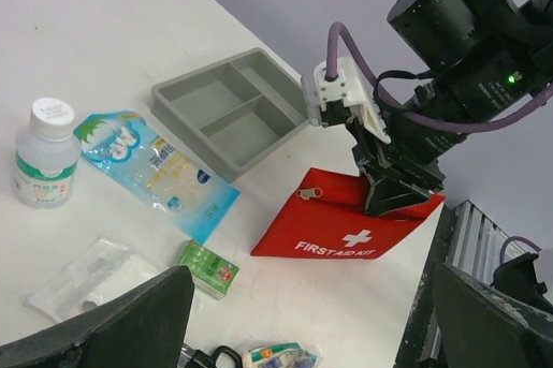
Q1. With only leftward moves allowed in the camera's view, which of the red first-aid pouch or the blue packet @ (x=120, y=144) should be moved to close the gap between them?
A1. the red first-aid pouch

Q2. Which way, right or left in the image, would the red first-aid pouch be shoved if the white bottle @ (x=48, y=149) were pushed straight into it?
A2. right

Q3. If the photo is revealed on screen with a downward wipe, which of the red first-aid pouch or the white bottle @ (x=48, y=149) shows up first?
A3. the white bottle

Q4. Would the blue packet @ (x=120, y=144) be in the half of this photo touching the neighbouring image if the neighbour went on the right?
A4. no

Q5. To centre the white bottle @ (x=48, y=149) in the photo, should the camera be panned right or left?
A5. left

